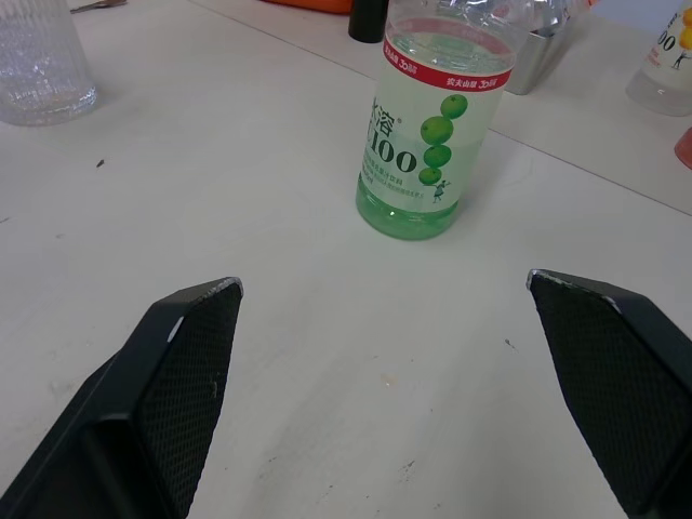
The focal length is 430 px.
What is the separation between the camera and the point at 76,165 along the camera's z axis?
0.833 ft

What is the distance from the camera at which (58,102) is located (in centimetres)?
27.7

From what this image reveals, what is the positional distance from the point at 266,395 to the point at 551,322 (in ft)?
0.399

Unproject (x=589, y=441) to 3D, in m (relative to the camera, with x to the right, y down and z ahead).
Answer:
(0.046, 0.035, 0.079)

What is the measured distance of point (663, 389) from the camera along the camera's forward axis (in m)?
0.061

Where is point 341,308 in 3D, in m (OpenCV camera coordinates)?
(-0.003, 0.026, 0.210)

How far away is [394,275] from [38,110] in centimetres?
25.6

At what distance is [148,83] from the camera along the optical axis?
0.327 metres

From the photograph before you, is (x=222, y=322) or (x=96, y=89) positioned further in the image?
(x=96, y=89)

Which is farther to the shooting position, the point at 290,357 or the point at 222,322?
the point at 290,357

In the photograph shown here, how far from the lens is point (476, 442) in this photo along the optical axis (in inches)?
6.71

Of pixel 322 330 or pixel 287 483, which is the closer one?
pixel 287 483

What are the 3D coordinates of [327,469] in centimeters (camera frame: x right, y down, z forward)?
(-0.7, 8.1, 16.0)

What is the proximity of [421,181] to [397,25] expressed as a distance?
2.89 inches

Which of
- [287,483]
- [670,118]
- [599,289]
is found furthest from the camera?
[670,118]

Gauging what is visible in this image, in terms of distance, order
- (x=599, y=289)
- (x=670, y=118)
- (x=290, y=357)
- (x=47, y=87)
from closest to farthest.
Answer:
(x=599, y=289), (x=290, y=357), (x=47, y=87), (x=670, y=118)

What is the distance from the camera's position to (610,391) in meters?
0.072

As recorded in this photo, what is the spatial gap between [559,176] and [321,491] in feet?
0.892

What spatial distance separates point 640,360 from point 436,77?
154 mm

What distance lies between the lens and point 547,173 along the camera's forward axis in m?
0.312

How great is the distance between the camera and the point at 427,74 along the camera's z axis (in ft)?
0.613

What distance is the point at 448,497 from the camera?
157 millimetres

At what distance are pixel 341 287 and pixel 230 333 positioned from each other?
0.406ft
